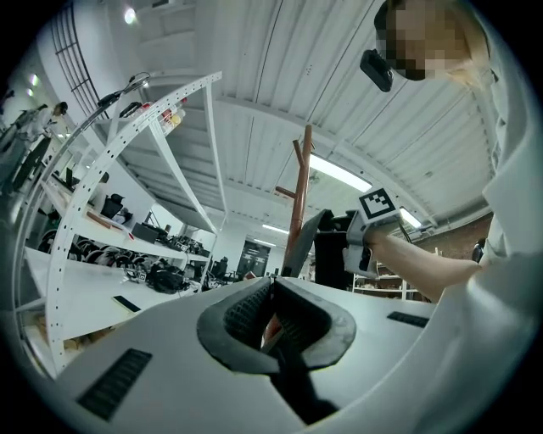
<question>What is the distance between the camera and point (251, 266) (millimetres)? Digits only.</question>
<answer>4916</answer>
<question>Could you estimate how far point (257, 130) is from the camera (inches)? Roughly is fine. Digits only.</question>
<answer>68</answer>
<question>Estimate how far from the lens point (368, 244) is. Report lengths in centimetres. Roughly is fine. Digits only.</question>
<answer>19</answer>
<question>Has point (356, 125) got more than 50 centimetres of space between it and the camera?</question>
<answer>yes</answer>
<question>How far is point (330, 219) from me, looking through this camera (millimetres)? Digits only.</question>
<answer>244</answer>
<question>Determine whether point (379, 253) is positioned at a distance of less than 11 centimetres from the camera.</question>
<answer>no</answer>
